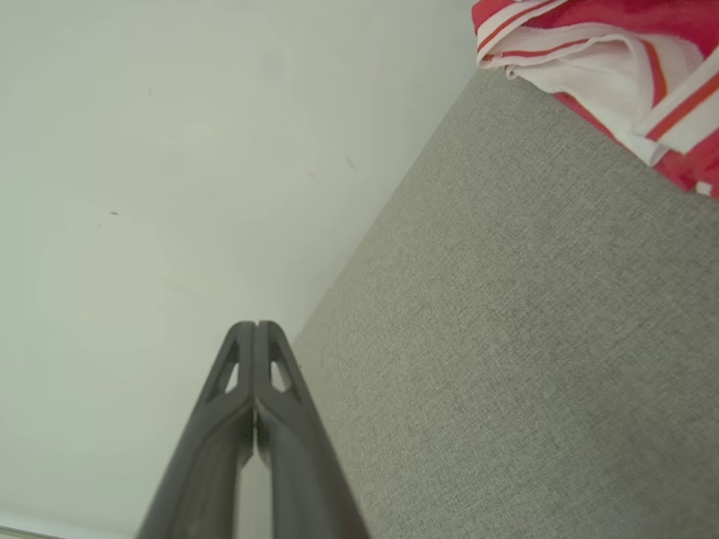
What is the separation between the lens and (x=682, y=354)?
165 millimetres

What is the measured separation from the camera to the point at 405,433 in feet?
0.869

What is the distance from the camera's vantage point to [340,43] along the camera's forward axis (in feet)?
1.474

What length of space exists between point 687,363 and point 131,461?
2.909 feet

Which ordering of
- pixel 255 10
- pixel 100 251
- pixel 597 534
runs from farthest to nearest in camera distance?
pixel 100 251 > pixel 255 10 > pixel 597 534

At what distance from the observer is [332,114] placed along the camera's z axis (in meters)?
0.486

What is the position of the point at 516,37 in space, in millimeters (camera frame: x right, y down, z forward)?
(78, -117, 247)

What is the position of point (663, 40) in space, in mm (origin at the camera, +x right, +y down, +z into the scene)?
(111, -85, 187)

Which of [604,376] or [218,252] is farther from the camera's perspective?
[218,252]

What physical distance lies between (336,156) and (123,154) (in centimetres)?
24.4

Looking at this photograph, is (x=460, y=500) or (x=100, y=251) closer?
(x=460, y=500)

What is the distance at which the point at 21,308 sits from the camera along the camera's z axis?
22.12 inches

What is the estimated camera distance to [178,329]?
0.620 metres

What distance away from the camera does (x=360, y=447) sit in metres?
0.297

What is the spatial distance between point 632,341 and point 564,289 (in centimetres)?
3.9

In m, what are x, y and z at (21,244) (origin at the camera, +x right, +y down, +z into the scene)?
(-0.439, -0.035, 0.510)

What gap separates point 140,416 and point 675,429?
30.02 inches

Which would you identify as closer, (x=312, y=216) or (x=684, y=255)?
(x=684, y=255)

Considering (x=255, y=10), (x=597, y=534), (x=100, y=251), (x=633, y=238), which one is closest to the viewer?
(x=597, y=534)

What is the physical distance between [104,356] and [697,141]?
711mm

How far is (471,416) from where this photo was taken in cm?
22.9

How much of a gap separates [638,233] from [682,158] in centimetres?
3.5

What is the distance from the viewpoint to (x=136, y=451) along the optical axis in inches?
30.16
